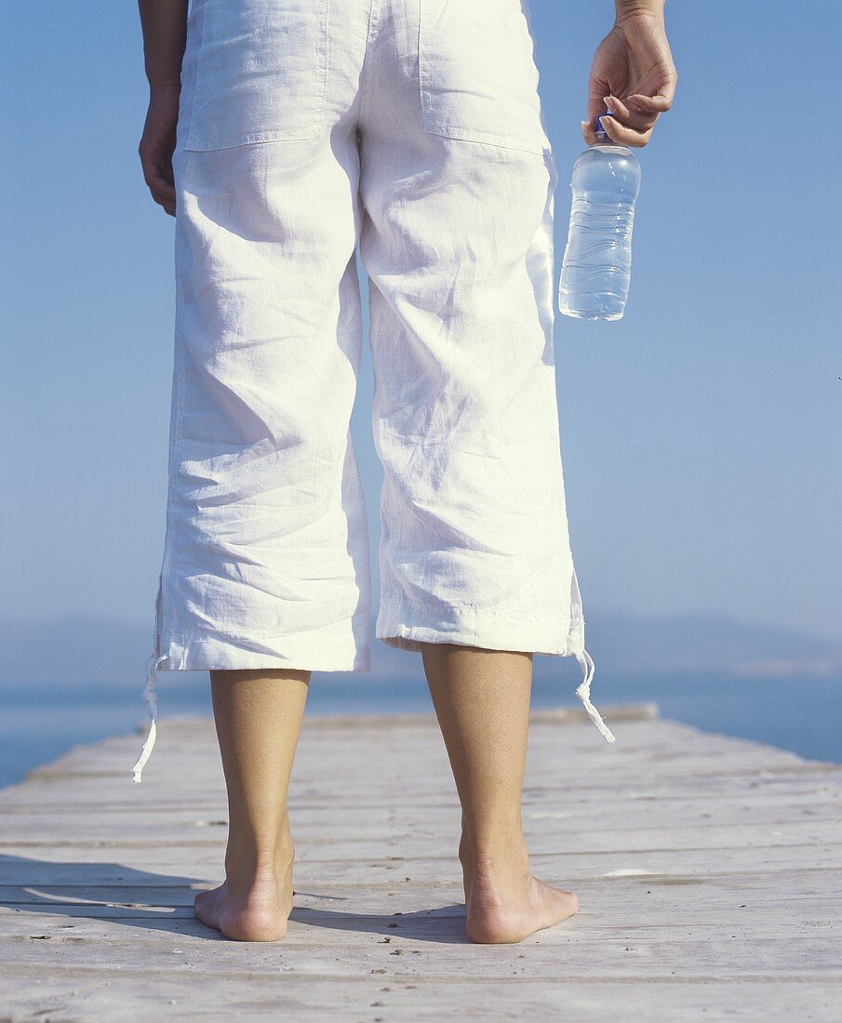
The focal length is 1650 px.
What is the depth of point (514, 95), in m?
1.389
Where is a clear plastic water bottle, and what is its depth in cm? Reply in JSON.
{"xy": [599, 232], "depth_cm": 188.7}
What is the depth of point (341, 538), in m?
1.387
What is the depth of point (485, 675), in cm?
134.1
